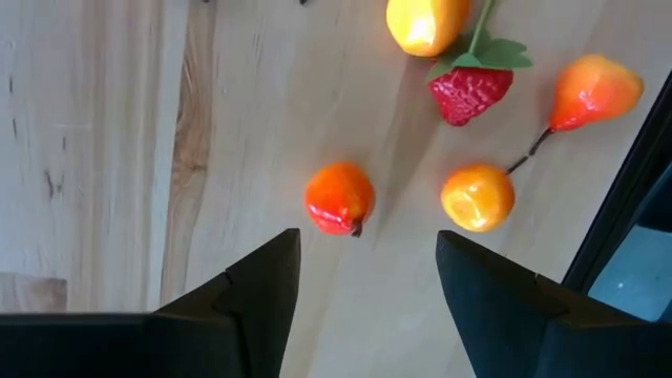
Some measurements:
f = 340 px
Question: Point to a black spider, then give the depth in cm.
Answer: No black spider in this image.

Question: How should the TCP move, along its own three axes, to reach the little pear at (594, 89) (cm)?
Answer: right: 9.8, up: 4.7, forward: 5.2

